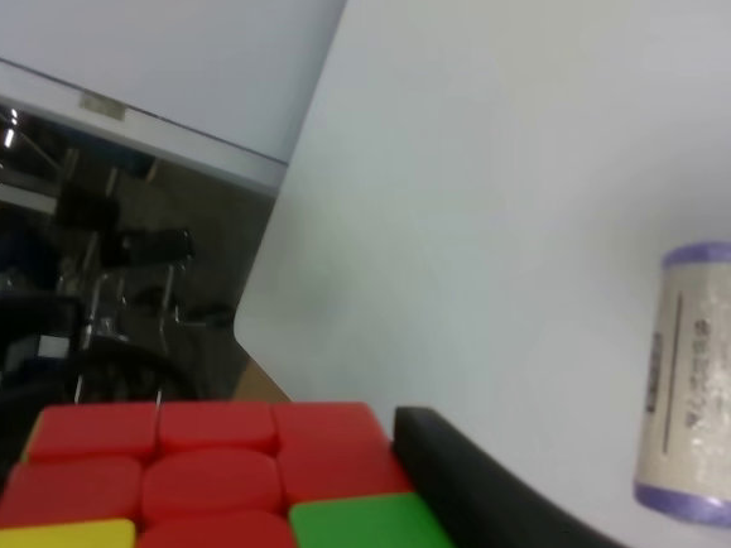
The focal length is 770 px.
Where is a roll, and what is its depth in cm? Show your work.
Location: (688, 383)
Endpoints: (682, 246), (682, 520)
Size in pixels = 520 − 246 = 274 px
True size ≈ 12.5 cm
Depth = focal length × true size / size in pixels = 770 × 12.5 / 274 = 35.1 cm
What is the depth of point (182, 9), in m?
0.826
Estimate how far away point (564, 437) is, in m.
0.442
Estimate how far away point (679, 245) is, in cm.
41.0
